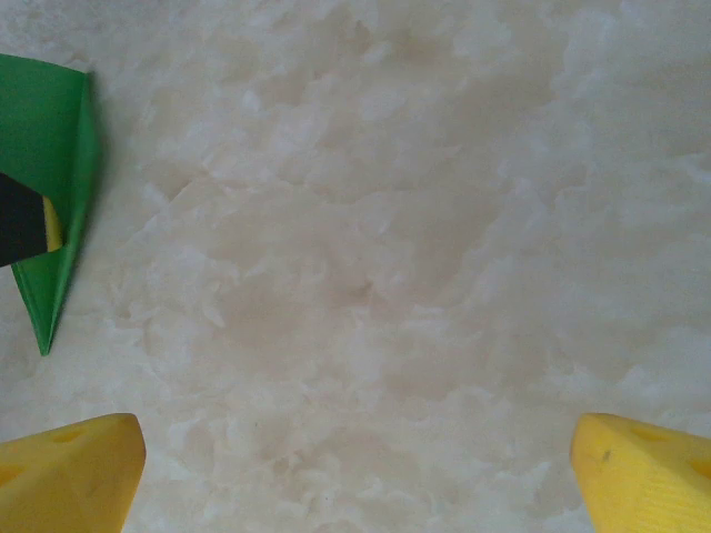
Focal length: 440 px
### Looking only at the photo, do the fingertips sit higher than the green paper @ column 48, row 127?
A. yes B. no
B. no

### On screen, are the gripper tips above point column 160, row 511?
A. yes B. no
A. yes

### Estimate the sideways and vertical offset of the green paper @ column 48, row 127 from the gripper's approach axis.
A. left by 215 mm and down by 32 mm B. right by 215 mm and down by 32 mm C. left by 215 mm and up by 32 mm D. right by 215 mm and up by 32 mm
C. left by 215 mm and up by 32 mm

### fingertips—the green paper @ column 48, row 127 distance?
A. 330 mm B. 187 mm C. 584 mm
A. 330 mm

